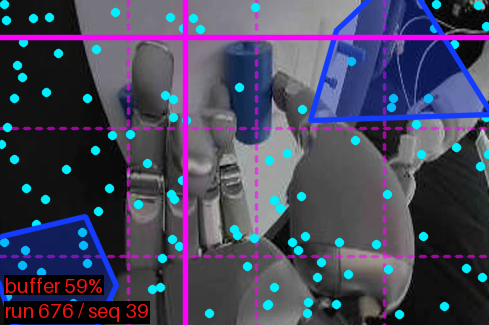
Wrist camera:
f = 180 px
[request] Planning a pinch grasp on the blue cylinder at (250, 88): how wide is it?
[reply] 3.0 cm
